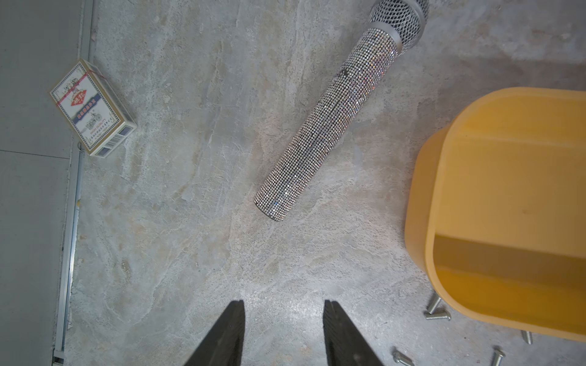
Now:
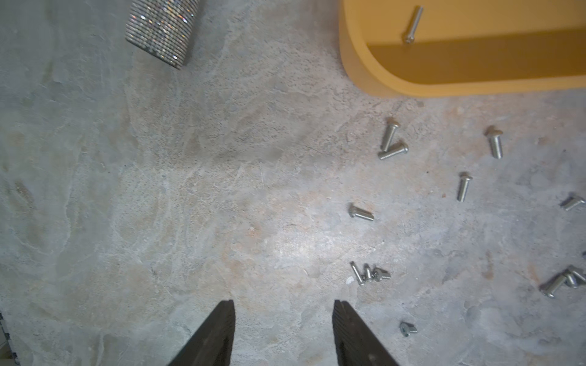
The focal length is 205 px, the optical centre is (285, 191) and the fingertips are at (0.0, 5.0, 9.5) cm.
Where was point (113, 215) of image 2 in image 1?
[190, 304]
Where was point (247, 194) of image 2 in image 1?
[307, 316]
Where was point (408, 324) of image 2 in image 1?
out of view
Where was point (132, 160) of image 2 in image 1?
[221, 266]
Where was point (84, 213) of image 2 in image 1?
[167, 297]
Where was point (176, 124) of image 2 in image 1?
[264, 249]
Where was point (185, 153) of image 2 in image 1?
[264, 272]
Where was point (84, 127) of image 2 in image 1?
[192, 234]
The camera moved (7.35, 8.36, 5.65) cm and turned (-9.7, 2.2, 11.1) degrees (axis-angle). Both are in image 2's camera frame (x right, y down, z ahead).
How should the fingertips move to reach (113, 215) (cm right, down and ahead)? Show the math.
Same point in image 1: (190, 304)
Lens distortion: small
Without the rotation = (190, 304) rotated by (9.7, -2.2, -11.1) degrees = (207, 279)
Shift in x = 207 - 113 = 94 px
Pixels from centre = 207 - 285 = -78 px
Depth = (focal length * move right - pixels from centre * move ahead) / shift = (205 * 7.35 - (-78) * 5.65) / 94 = (1506.75 - (-440.7)) / 94 = 1947.45 / 94 = 20.7 cm
Right of the camera: about -17.4 cm
Down from the camera: about 2.2 cm
Offset = (right, down, depth) - fingertips = (-17.4, 2.2, 20.7) - (0.0, 5.0, 9.5) = (-17.4, -2.8, 11.2) cm
Is that point where the fingertips would close? no
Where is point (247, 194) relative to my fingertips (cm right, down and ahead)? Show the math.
Same point in image 1: (307, 316)
Lens distortion: small, but non-square pixels can throw off triangulation
Depth: about 19.7 cm
Right of the camera = (x - centre x) * depth / focal length = (247 - 285) * 19.7 / 205 = -3.7 cm
Down from the camera = (y - centre y) * depth / focal length = (194 - 191) * 19.7 / 205 = 0.3 cm
Offset = (right, down, depth) - fingertips = (-3.7, 0.3, 19.7) - (0.0, 5.0, 9.5) = (-3.7, -4.7, 10.2) cm
Is that point where the fingertips would close? no
